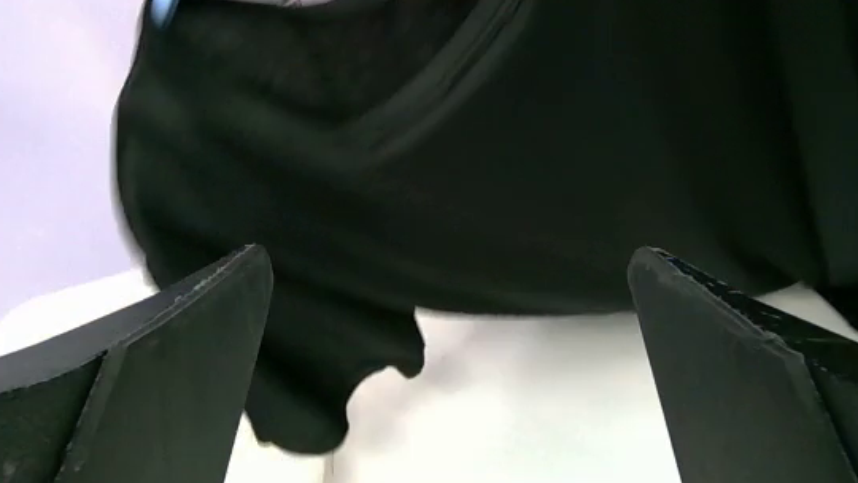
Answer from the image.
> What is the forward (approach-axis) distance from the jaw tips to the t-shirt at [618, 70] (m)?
0.113 metres
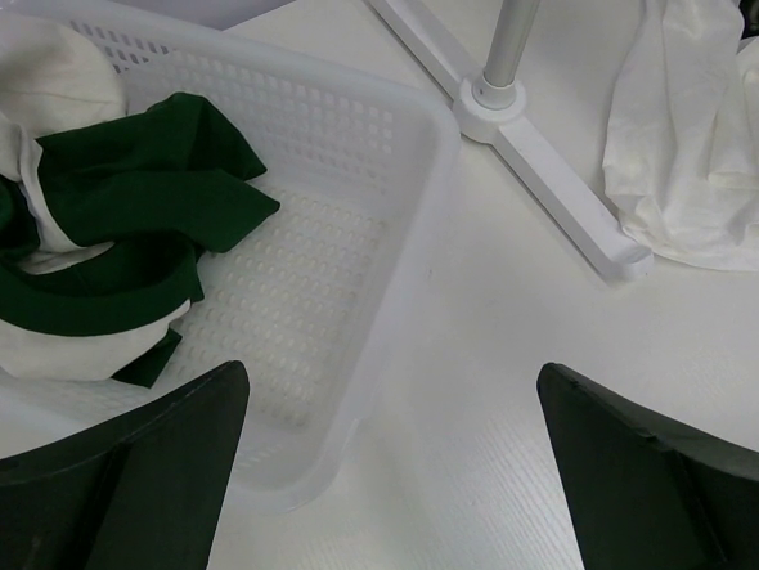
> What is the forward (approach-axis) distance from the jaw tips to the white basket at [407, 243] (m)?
0.132 metres
